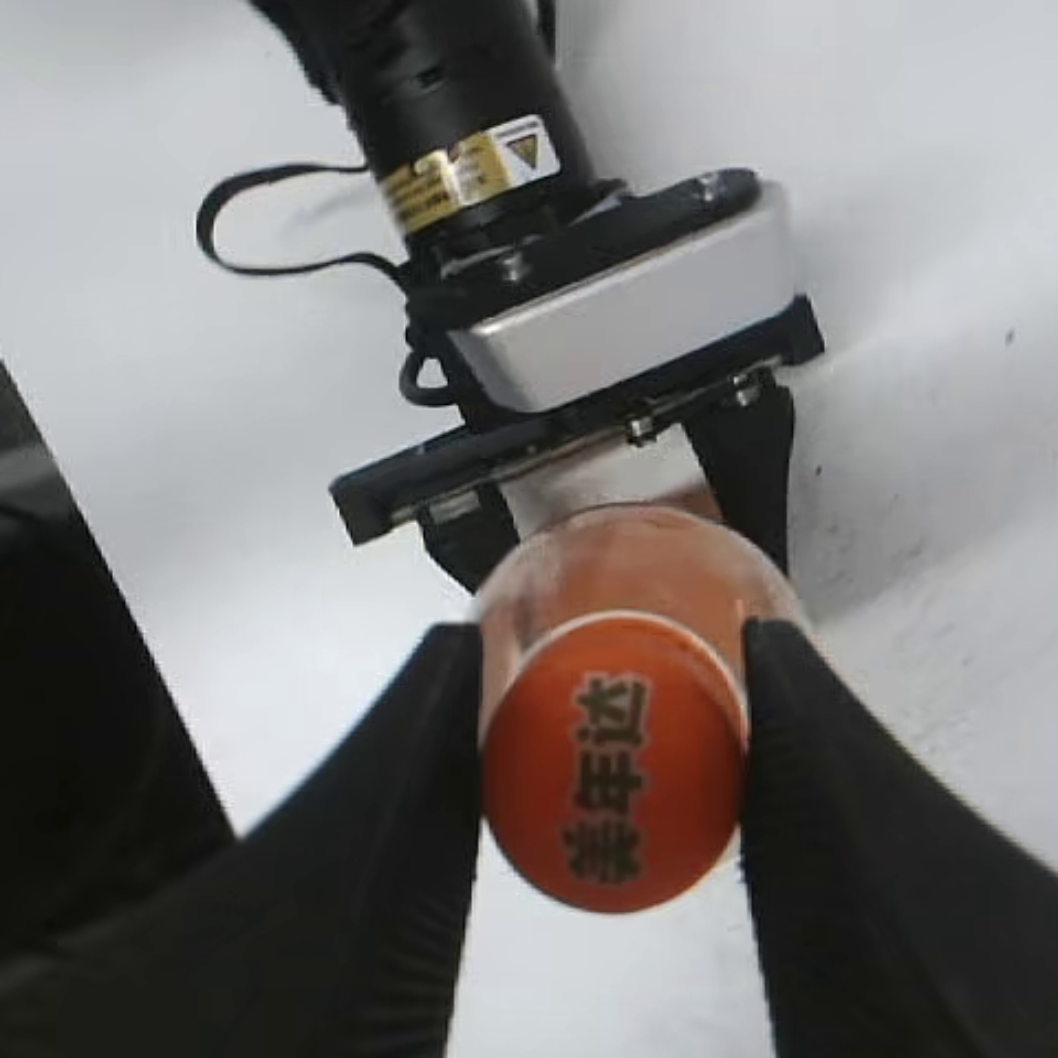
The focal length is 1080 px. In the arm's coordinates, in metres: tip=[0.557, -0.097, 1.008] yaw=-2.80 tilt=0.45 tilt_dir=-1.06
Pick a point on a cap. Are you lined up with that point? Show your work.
Cap: at (611, 759)
Going straight down, the gripper lands at: (616, 715)
Gap right in the image ≈ 0.000 m
Gap up in the image ≈ -0.002 m
Image right, in the arm's axes = (cos(yaw), sin(yaw)) = (cos(-2.80), sin(-2.80)) = (-0.942, -0.335)
Image up, in the arm's axes = (-sin(yaw), cos(yaw)) = (0.335, -0.942)
Move = gap right · image right + gap up · image up = 0.000 · (-0.942, -0.335) + (-0.002) · (0.335, -0.942) = (-0.001, 0.002) m
Target = tip + move = (0.557, -0.097) + (-0.001, 0.002) = (0.556, -0.095) m
Distance to move = √((-0.001)² + 0.002²) = 0.002 m
Lined up (within 0.02 m)? 0.002 < 0.02, so yes
